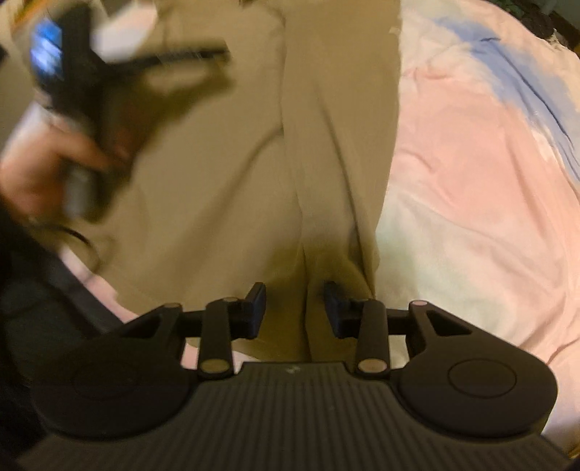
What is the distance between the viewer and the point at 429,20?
25.9 cm

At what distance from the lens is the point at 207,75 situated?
200 millimetres

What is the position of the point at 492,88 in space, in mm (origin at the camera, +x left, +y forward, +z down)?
(-236, 224, -171)

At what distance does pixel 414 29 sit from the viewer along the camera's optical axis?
25.4cm

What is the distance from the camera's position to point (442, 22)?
0.847 ft

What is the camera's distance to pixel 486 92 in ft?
0.728

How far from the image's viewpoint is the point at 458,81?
0.751 feet

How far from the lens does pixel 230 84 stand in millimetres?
199

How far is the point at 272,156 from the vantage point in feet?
0.608

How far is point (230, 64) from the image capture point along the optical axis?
20.2 cm
